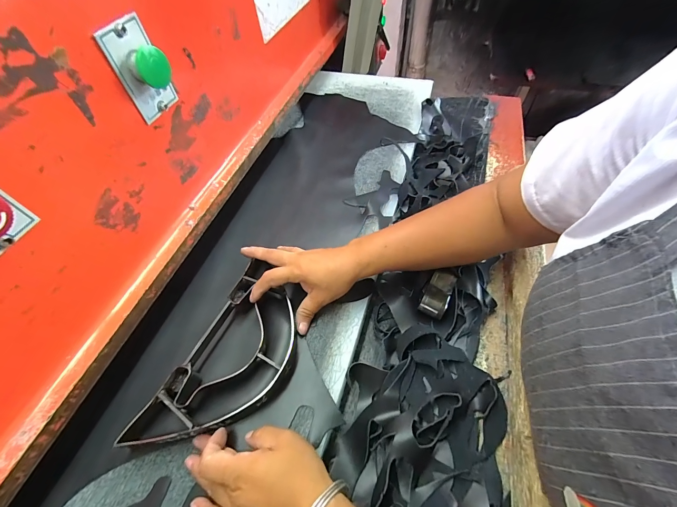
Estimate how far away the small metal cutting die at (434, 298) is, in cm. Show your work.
Edges: (448, 270), (430, 316)
True size ≈ 7.0 cm
Size in pixels = √((448 - 430)² + (316 - 270)²) = 49 px
Focal length ≈ 300 px
Distance = focal length × true size / size in pixels = 300 × 7.0 / 49 = 42.9 cm
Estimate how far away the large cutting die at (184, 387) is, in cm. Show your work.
Edges: (262, 261), (120, 447)
True size ≈ 28.4 cm
Size in pixels = √((262 - 120)² + (447 - 261)²) = 234 px
Distance = focal length × true size / size in pixels = 300 × 28.4 / 234 = 36.4 cm
